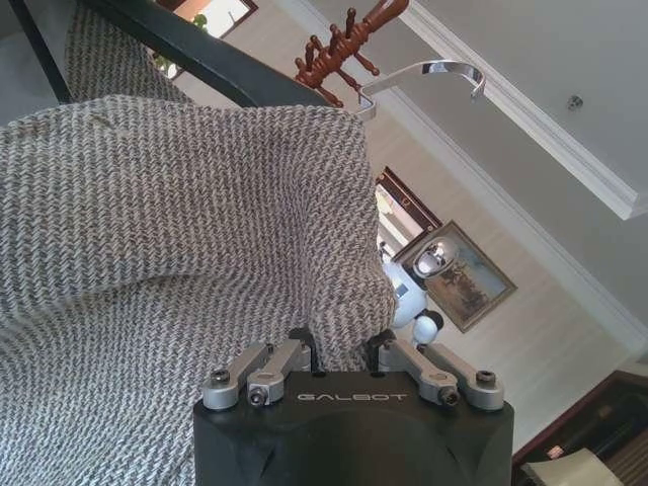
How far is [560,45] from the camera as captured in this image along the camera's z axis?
81.86 inches

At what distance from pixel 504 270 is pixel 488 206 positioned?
1.946ft

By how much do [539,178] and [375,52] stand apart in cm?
185.9

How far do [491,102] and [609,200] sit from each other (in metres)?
0.978

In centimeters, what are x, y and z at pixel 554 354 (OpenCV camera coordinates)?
(193.9, 89.7, 325.0)

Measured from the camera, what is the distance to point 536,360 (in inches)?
128.54

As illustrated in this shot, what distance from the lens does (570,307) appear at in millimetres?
3294

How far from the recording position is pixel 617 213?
2440mm

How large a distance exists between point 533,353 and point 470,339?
508mm

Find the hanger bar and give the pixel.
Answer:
(203, 61)

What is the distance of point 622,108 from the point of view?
2052mm

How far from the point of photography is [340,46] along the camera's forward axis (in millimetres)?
1380

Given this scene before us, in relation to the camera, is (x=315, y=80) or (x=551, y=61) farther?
(x=551, y=61)

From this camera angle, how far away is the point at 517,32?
2.265m

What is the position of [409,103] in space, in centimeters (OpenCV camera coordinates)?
(86.4, -136.5, 379.0)

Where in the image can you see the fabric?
(172, 233)

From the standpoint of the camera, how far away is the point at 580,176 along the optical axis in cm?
251.0

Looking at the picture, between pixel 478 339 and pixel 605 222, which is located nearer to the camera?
pixel 605 222

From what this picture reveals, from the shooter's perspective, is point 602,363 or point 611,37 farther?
point 602,363
